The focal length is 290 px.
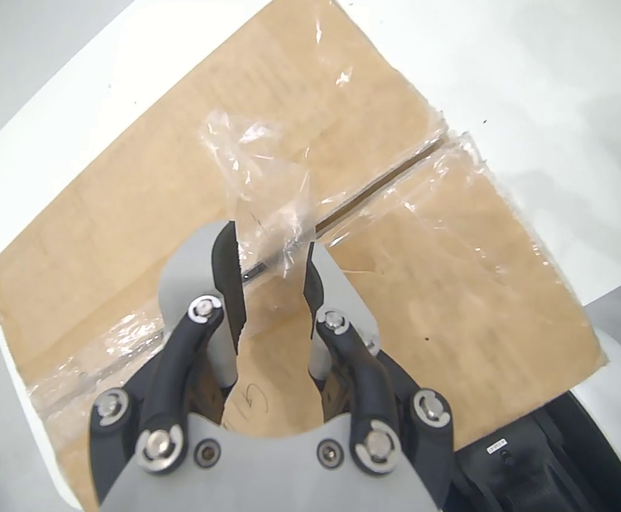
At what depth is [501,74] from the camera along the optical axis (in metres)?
0.29

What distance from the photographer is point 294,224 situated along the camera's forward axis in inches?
5.53

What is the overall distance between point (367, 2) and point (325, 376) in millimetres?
384

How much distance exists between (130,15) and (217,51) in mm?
344

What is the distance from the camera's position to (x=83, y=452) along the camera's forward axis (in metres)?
0.16

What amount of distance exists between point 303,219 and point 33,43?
1.85 metres

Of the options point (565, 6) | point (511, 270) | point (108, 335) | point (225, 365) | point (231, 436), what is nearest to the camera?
point (231, 436)

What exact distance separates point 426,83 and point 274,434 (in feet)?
1.10

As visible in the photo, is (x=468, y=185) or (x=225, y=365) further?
(x=468, y=185)

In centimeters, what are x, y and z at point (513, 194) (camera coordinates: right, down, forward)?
(19.1, -5.8, 28.9)

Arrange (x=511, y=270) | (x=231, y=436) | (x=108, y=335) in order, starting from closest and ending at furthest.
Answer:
(x=231, y=436)
(x=511, y=270)
(x=108, y=335)

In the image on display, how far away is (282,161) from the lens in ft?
0.48

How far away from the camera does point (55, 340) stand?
0.17 meters

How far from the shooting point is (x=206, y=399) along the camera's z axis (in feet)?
0.26

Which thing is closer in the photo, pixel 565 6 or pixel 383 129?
pixel 383 129

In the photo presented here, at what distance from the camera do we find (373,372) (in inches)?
3.01

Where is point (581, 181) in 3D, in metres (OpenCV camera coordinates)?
(0.251, -0.069, 0.281)

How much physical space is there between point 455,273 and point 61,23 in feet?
5.97

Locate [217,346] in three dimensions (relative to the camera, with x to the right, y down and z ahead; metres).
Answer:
(-0.028, 0.027, 0.085)

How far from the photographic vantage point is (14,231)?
1.195 ft

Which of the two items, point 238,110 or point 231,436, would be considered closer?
point 231,436

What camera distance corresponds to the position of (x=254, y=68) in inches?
5.92

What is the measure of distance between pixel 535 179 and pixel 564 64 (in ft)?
0.39
